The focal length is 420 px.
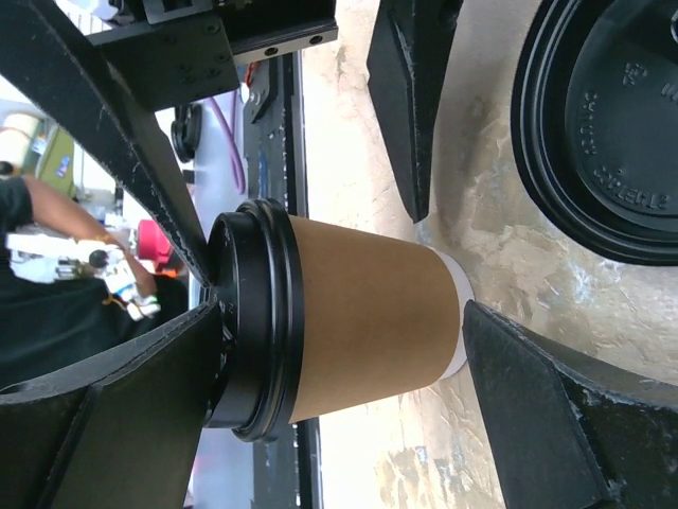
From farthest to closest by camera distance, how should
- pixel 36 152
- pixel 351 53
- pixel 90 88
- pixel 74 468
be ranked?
pixel 36 152 > pixel 351 53 > pixel 90 88 > pixel 74 468

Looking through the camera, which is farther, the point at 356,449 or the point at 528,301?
the point at 356,449

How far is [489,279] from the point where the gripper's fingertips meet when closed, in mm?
64

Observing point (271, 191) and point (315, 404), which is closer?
point (315, 404)

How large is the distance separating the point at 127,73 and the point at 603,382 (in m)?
0.169

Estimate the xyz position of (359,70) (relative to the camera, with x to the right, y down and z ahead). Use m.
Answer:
(0.008, -0.126, 0.274)

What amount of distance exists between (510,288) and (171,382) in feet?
0.402

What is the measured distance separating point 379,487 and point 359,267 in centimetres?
15.7

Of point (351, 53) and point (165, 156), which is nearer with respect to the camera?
point (165, 156)

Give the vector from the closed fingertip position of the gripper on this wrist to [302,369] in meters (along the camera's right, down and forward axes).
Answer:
(-0.012, 0.015, -0.022)

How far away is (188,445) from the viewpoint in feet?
0.372

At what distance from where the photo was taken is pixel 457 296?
16.8 centimetres

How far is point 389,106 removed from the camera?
16.5 centimetres

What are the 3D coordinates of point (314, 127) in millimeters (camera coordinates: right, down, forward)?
(-27, -108, 338)

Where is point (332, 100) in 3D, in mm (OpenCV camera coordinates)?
(-11, -120, 310)

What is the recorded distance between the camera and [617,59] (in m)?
0.120

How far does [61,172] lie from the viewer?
2.175m

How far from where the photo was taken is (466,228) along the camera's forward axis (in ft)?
0.598

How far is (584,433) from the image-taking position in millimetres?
73

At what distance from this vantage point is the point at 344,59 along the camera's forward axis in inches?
11.57

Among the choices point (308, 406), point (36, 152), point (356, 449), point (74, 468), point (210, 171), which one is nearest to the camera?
point (74, 468)

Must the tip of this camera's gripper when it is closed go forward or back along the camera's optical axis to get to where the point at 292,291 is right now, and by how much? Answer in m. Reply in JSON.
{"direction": "back", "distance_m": 0.023}

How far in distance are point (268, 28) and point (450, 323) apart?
0.138 metres

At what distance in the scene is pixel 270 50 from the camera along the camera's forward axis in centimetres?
17.4

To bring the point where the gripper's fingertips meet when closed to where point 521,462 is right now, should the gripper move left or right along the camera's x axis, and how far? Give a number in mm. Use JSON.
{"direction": "right", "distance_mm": 43}

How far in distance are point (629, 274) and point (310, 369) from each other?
3.92 inches

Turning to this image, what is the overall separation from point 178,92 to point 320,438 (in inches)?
9.82
